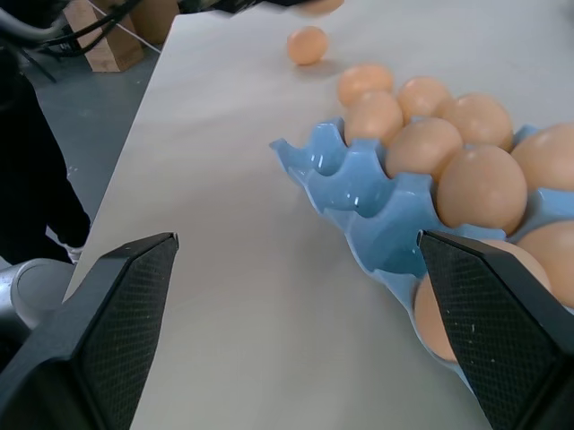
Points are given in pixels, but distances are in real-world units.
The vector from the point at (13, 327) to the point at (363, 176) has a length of 0.34 m.
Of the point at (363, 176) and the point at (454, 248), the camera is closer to the point at (454, 248).
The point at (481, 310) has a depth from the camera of 0.07 m.
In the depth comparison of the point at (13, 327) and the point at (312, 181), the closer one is the point at (312, 181).
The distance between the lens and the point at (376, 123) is 0.22 m.
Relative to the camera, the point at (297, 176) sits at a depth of 0.20 m.
